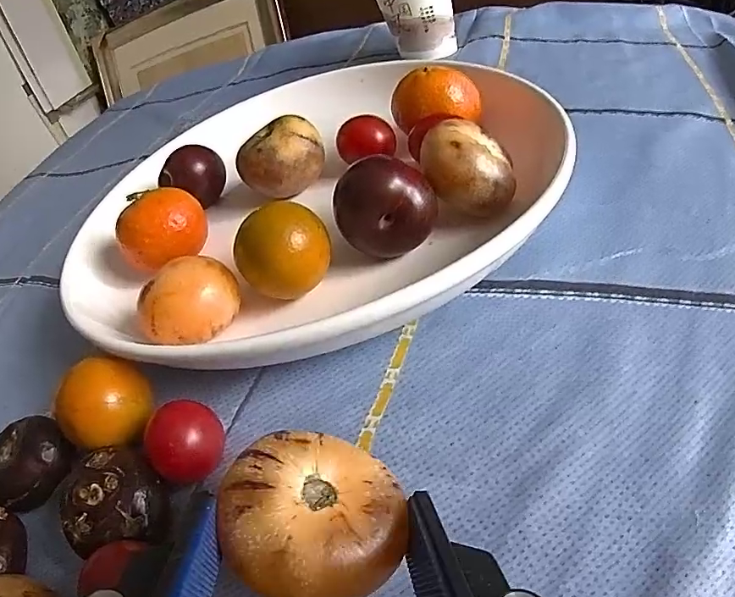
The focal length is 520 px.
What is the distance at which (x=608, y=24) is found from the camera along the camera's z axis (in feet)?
1.370

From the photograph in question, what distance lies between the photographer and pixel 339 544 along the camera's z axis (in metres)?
0.102

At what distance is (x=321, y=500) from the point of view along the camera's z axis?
10.9cm

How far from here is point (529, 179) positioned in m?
0.213

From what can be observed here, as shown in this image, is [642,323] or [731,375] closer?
[731,375]

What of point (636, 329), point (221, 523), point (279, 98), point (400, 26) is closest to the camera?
point (221, 523)

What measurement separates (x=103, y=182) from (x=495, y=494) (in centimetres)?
43.6

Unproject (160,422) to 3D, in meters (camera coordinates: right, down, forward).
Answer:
(-0.067, 0.039, 0.156)

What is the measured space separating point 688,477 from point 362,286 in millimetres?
136

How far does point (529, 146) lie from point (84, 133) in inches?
23.46

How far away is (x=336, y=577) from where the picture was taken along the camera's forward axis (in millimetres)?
100

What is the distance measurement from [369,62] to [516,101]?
25.3 centimetres

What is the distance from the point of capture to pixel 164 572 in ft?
0.260

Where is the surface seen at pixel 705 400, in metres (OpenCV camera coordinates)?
(0.109, 0.028, 0.139)

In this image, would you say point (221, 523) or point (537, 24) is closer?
point (221, 523)

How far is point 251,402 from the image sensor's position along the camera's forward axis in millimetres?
185

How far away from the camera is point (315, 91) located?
1.113 feet

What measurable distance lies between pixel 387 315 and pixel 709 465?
107 mm

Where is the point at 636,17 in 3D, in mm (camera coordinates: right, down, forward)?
(272, -290, 418)

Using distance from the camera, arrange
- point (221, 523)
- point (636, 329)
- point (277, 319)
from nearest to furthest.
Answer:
point (221, 523) → point (636, 329) → point (277, 319)

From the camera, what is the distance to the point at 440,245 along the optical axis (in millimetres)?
211

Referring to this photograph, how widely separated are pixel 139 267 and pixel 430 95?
17.0 cm
